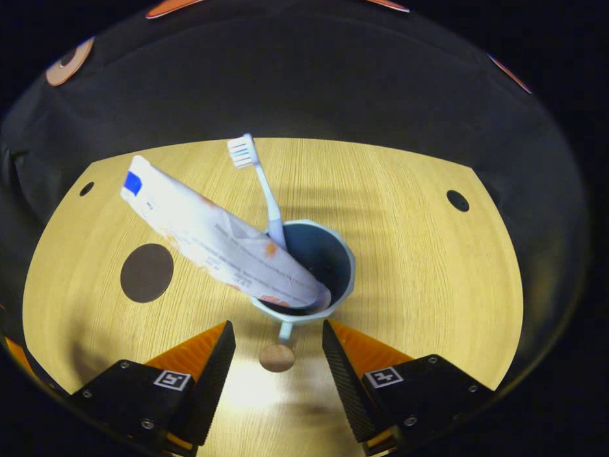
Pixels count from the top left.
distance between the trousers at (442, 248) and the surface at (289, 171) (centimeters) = not in view
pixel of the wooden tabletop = (428, 281)
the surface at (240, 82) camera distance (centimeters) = 25
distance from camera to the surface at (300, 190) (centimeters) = 31
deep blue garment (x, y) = no deep blue garment in this image
